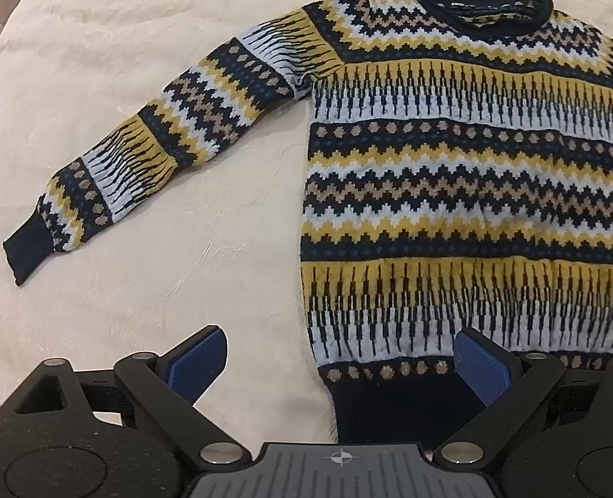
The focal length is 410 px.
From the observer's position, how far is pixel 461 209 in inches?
13.29

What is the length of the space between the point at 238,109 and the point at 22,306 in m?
0.316

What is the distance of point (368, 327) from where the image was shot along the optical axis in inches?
12.83

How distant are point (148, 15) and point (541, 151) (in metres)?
0.522

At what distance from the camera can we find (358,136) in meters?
0.374

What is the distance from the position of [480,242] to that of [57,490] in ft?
1.154

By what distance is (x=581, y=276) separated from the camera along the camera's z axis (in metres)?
0.315

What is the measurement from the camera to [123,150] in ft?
1.290

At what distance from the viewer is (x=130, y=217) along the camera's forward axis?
37.8 centimetres

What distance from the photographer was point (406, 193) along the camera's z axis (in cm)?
35.0

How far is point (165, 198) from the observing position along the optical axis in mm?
381

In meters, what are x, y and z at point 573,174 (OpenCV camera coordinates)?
(0.268, -0.076, 0.341)

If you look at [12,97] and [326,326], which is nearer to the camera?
[326,326]

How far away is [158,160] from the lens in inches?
15.58

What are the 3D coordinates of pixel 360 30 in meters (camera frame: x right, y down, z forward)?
(0.058, -0.253, 0.419)

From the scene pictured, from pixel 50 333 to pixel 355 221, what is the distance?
327 mm

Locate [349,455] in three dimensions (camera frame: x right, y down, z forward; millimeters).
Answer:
(7, 35, 62)

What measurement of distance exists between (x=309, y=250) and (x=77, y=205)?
250mm
